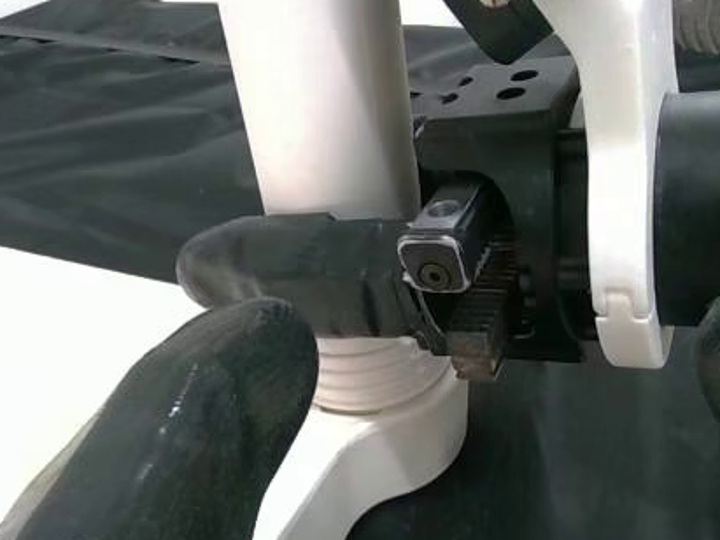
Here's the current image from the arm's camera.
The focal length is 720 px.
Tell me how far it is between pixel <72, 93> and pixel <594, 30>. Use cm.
Roughly 42.9 cm.

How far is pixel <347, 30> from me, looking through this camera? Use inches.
Its depth is about 5.5 in.

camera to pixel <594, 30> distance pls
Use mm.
Somewhere near 102 mm.

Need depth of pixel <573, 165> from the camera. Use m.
Maybe 0.116 m.

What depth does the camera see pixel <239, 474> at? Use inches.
3.0 in from the camera.

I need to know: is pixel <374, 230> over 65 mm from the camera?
yes

